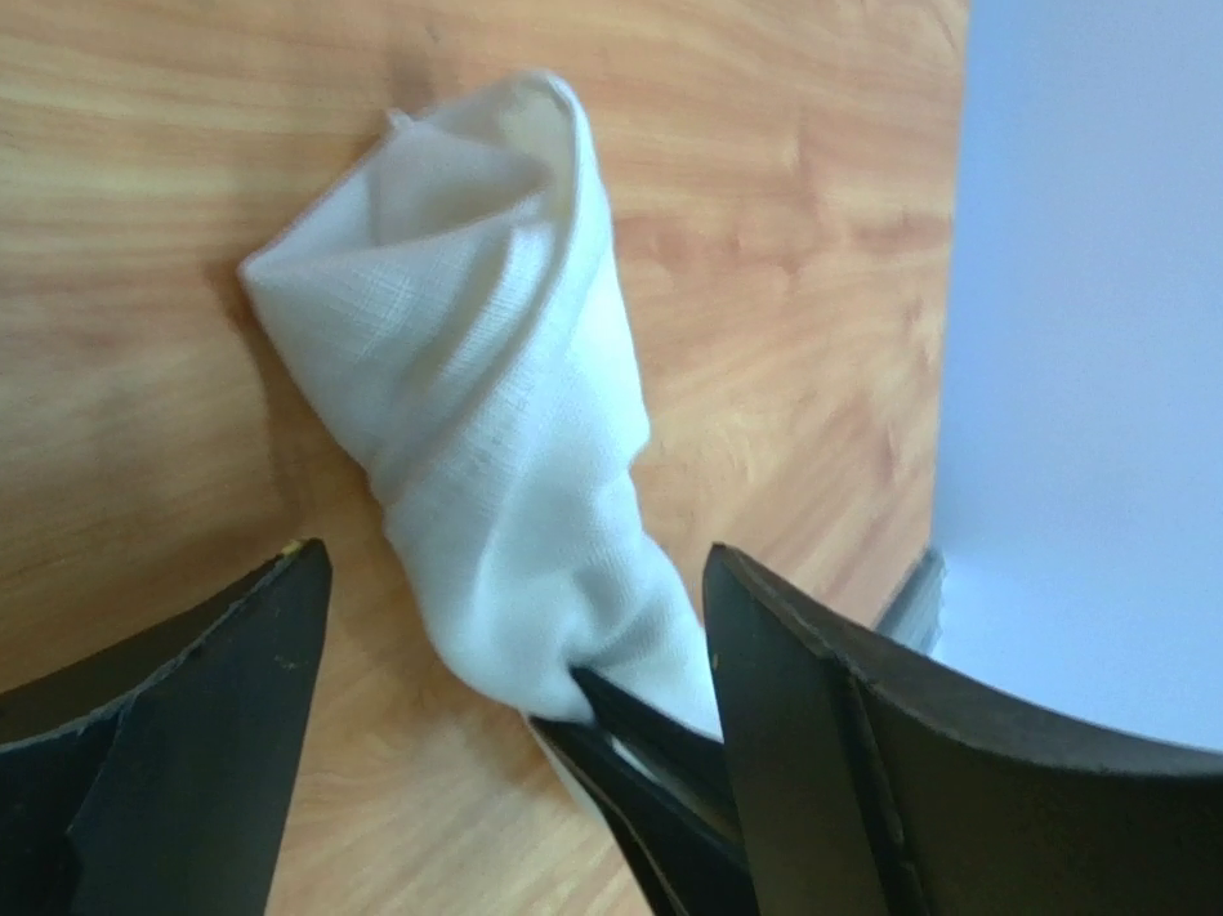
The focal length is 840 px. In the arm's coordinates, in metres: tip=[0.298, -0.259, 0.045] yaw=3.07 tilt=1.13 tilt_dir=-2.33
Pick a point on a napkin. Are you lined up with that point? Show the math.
Napkin: at (496, 394)
Spot straight below the gripper: (424, 550)
Error right in the picture ≈ -0.001 m
Error up in the picture ≈ 0.030 m
Picture right, in the arm's axes = (cos(yaw), sin(yaw)) = (cos(3.07), sin(3.07)) = (-0.997, 0.072)
Picture up, in the arm's axes = (-sin(yaw), cos(yaw)) = (-0.072, -0.997)
Move = error right × picture right + error up × picture up = -0.001 × (-0.997, 0.072) + 0.030 × (-0.072, -0.997) = (-0.001, -0.030) m
Goal = tip + move = (0.298, -0.259) + (-0.001, -0.030) = (0.297, -0.289) m
Distance to move = √((-0.001)² + (-0.030)²) = 0.030 m
Lined up (within 0.02 m)? 0.030 ≥ 0.02, so no
